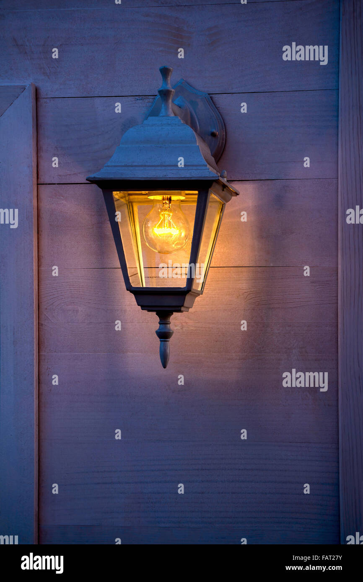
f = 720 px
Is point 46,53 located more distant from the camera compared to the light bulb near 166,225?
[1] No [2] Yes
2
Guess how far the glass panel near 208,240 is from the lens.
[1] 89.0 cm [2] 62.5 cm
1
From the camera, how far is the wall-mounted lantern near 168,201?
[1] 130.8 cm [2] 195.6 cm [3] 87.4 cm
3
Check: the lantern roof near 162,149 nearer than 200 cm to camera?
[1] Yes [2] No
1
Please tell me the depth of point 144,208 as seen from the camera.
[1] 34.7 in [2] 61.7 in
1
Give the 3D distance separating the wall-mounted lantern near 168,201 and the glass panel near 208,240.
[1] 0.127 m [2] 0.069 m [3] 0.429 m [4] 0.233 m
2
